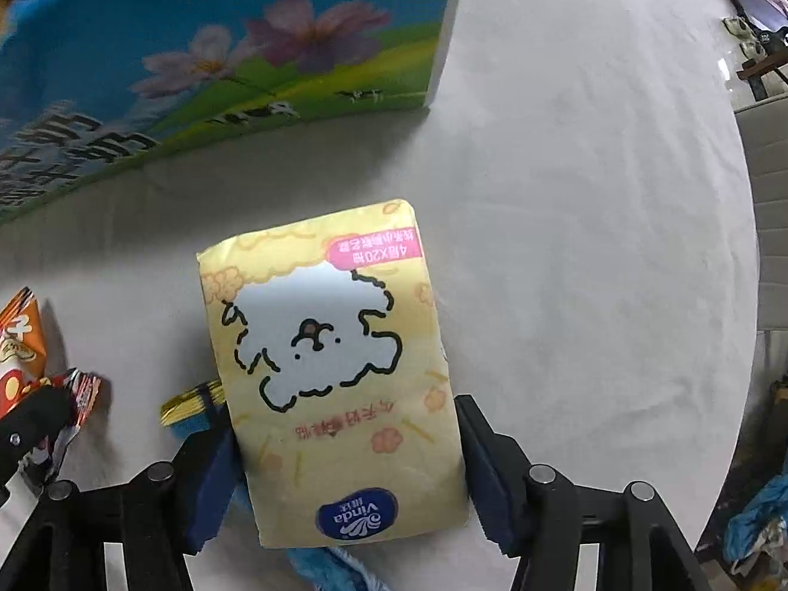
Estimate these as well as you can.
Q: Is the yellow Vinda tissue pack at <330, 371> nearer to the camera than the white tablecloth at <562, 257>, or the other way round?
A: The yellow Vinda tissue pack
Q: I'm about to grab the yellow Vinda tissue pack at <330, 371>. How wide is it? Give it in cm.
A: About 5.6 centimetres
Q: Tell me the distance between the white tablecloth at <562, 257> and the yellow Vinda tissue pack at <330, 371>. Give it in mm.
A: About 105 millimetres
